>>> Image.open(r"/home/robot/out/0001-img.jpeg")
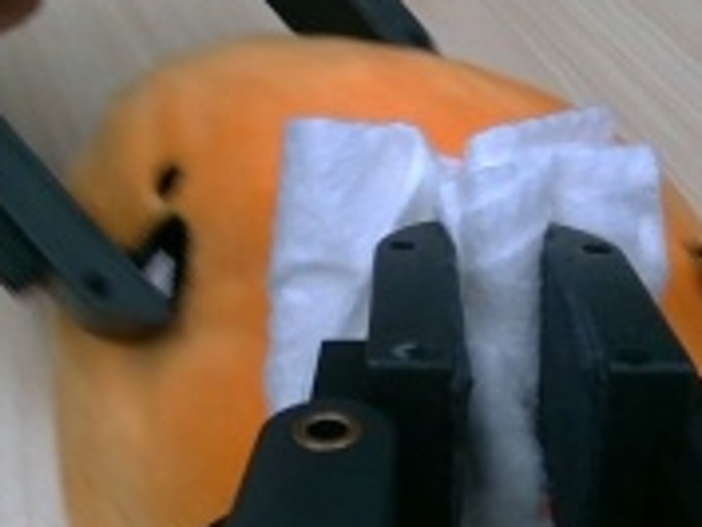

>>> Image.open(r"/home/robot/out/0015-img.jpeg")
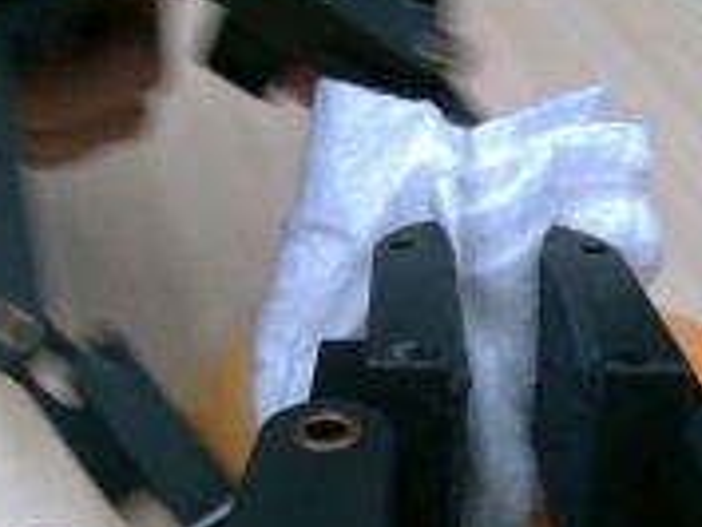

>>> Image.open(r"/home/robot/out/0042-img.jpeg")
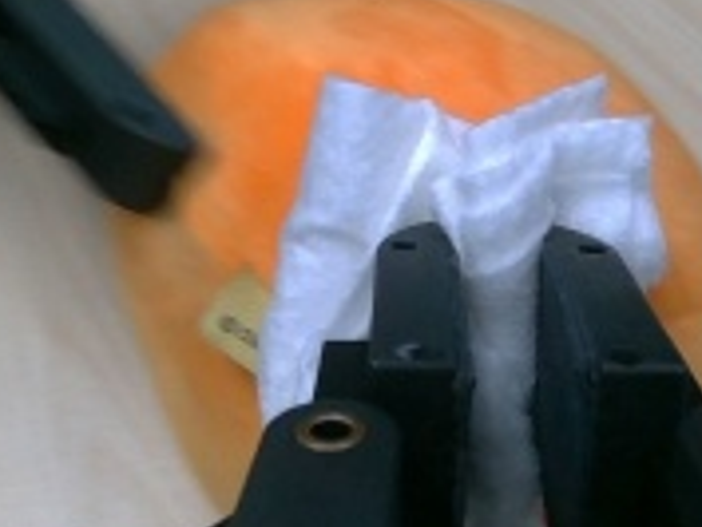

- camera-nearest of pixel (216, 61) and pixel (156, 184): pixel (156, 184)
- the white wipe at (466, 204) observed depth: 104 millimeters
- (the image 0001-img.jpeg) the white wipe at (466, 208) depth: 104 millimeters
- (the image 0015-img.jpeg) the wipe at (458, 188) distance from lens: 105 millimeters
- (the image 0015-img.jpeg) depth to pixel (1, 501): 222 millimeters
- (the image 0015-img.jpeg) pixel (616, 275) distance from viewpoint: 87 millimeters
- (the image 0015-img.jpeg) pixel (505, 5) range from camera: 375 millimeters
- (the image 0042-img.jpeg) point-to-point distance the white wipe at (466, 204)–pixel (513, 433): 28 millimeters
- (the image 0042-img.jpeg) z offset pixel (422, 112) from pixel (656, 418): 43 millimeters
